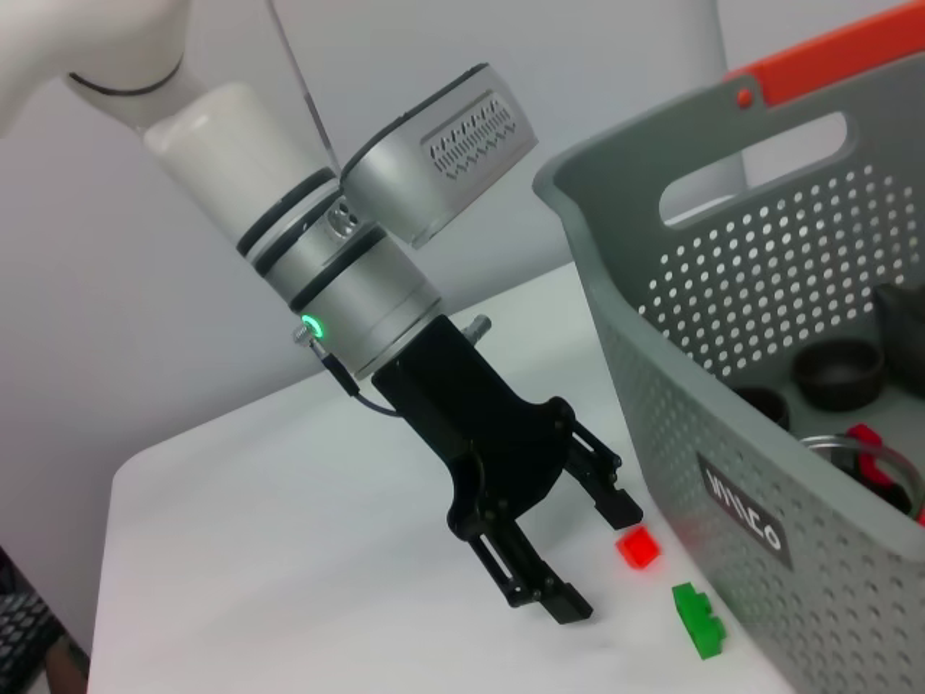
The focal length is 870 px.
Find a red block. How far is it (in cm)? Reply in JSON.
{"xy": [636, 547], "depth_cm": 44.7}
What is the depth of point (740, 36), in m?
0.721
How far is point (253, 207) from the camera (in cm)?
37.2
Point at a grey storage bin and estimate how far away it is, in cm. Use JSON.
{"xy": [781, 326], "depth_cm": 49.8}
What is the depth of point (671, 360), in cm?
30.7
